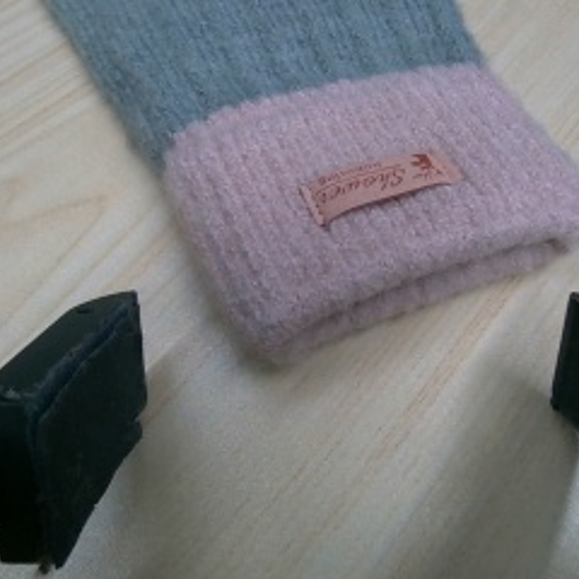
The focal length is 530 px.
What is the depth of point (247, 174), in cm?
10.9
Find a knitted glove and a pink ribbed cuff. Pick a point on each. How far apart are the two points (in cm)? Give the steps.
Knitted glove: at (372, 186), depth ≈ 10.5 cm
Pink ribbed cuff: at (310, 281), depth ≈ 9.8 cm
Gap in the image plane ≈ 2.3 cm
Depth gap = 10.5 - 9.8 = 0.7 cm
Distance = sqrt(gap in the image plane^2 + depth gap^2) = sqrt(2.3^2 + 0.7^2) = 2.4 cm
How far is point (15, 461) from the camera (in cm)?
6.0
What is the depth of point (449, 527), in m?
0.09
